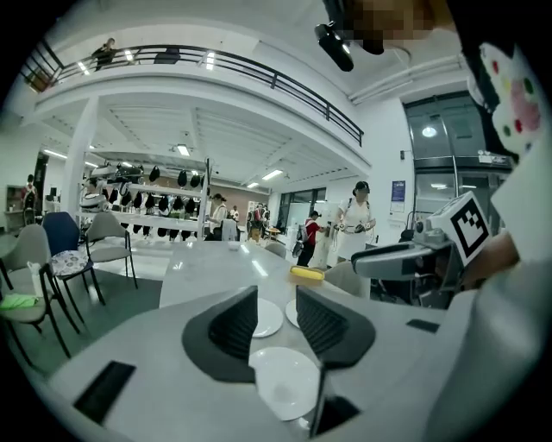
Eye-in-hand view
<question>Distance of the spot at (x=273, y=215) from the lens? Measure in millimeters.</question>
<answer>5145 millimeters.</answer>
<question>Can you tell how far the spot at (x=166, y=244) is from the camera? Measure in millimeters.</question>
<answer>1586 millimeters.</answer>
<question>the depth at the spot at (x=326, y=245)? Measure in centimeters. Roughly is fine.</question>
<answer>304 centimeters.</answer>
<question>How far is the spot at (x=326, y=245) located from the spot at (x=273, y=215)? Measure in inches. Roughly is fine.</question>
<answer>103 inches.</answer>
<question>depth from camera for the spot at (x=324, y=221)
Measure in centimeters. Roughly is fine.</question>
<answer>321 centimeters.</answer>
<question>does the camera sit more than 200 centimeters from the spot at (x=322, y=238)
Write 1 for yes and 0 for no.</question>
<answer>1</answer>
